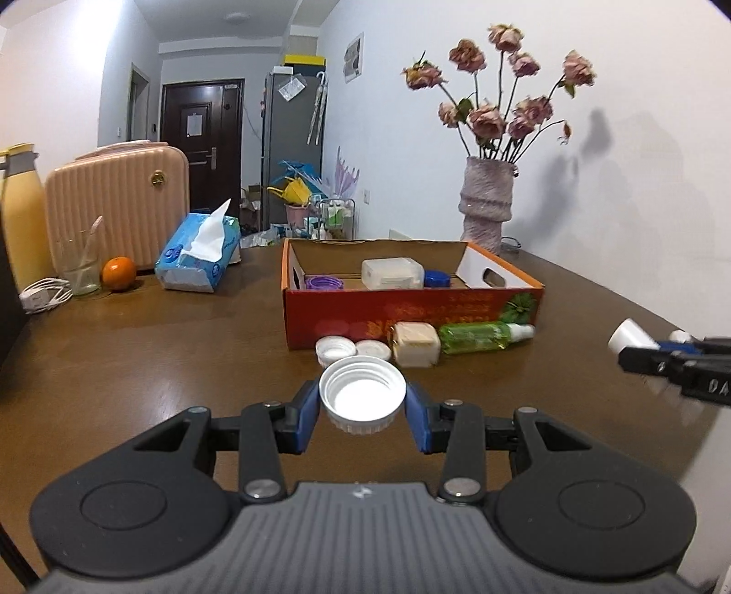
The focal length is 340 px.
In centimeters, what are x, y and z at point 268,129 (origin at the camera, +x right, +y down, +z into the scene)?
(-88.1, -162.1, 277.3)

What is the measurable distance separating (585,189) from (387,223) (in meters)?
1.27

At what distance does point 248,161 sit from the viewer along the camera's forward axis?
435.1 cm

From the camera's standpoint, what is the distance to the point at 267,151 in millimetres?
2874

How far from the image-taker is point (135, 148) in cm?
49.3

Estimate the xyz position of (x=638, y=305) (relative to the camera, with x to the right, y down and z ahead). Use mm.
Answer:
(613, 1, 580)

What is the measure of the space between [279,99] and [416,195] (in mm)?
2054

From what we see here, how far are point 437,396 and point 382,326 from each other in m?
0.10

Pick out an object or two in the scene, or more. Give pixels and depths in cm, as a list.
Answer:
- upturned white cap [362, 394]: 15.3 cm
- red box [411, 315]: 38.0 cm
- tabletop [159, 365]: 31.7 cm

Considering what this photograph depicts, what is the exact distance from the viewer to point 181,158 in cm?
52.4

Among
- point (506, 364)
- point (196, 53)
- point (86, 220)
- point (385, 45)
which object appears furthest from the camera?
point (196, 53)

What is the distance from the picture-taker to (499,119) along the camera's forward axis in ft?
1.78

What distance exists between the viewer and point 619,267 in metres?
0.63

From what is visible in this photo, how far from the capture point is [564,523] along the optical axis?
0.04 m

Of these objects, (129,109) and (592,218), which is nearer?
(592,218)

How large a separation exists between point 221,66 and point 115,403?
5.08 metres

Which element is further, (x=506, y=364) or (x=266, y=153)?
(x=266, y=153)

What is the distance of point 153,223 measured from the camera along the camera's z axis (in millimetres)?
527
